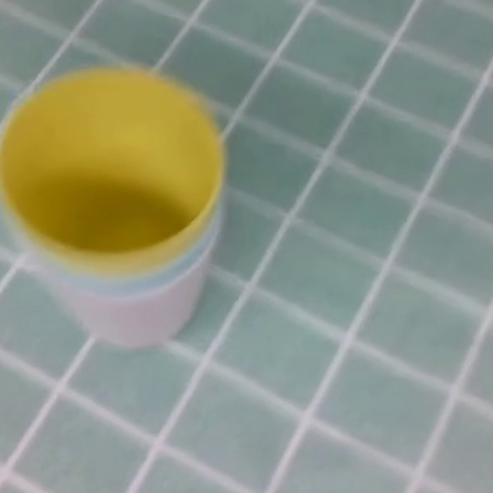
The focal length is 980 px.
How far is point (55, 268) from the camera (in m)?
0.34
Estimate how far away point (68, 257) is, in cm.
32.2
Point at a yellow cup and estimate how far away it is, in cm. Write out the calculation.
Location: (111, 158)
Edge pixels: (110, 68), (110, 274)
Size in pixels = 274 - 68 = 206 px
Physical size ~ 7.3 cm
Depth = focal length * physical size / size in pixels = 980 * 7.3 / 206 = 34.7 cm
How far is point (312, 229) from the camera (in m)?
0.45
